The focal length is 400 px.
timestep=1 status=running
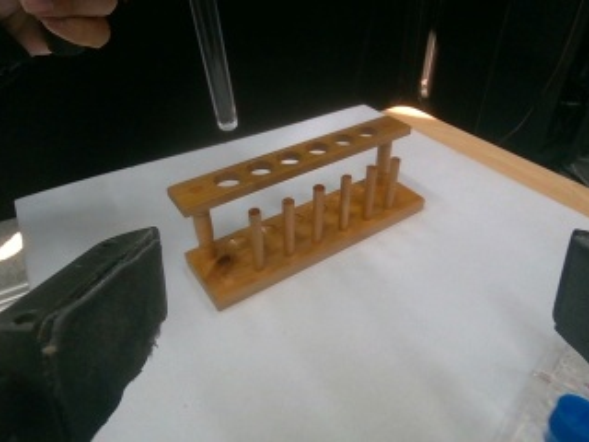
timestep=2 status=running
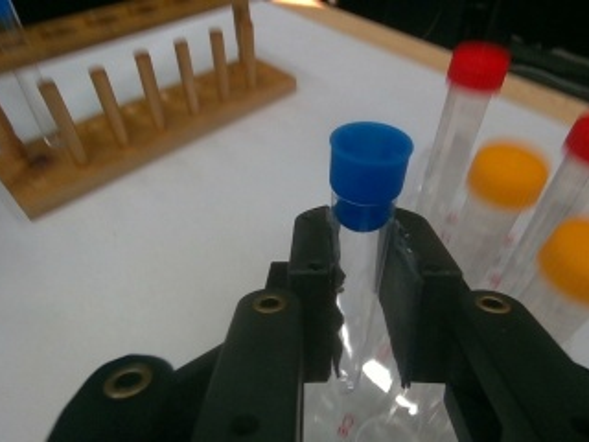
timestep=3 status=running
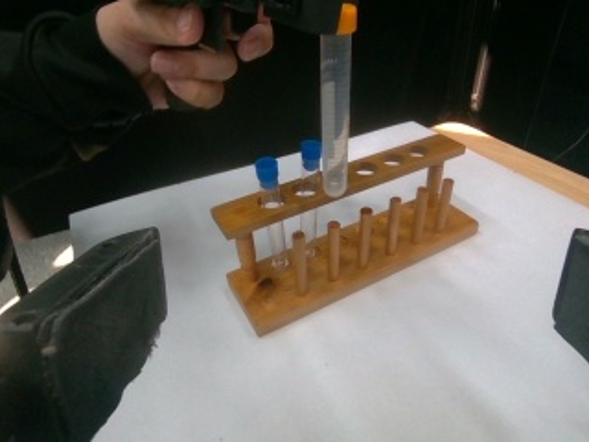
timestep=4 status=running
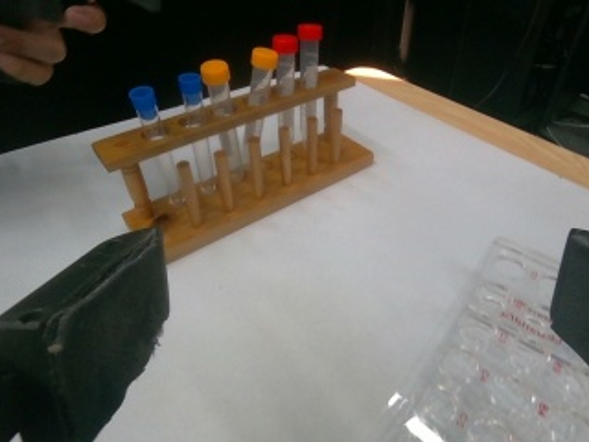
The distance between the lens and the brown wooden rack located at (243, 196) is 36.4 cm.
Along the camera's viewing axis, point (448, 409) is 15.9 cm out.
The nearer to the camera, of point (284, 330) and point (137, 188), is point (284, 330).
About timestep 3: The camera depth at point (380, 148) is 56.4 cm.
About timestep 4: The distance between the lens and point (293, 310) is 28.5 cm.
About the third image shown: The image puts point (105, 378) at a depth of 6.7 cm.
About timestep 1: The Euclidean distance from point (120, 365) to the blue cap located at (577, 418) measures 26.4 cm.
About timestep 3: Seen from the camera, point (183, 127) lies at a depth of 120.3 cm.
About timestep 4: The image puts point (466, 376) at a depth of 17.0 cm.
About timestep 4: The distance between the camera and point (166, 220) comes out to 34.3 cm.
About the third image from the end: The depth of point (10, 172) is 27.6 cm.
